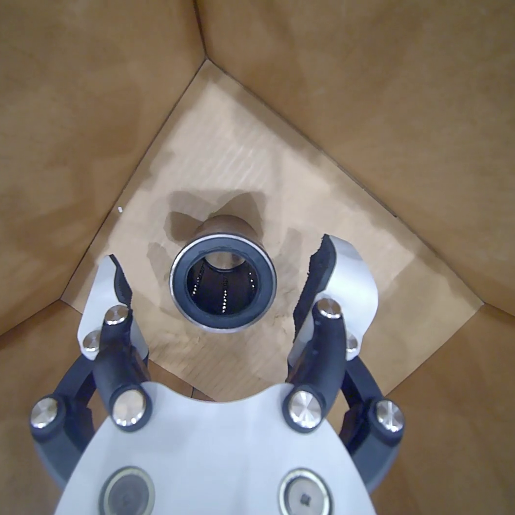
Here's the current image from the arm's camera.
Q1. how wide would u say the metal cylinder at [234, 265] is
A1. ~4.9 cm.

Q2. Looking at this photo, what's the depth of the metal cylinder at [234, 265]?
A2. ~17.6 cm.

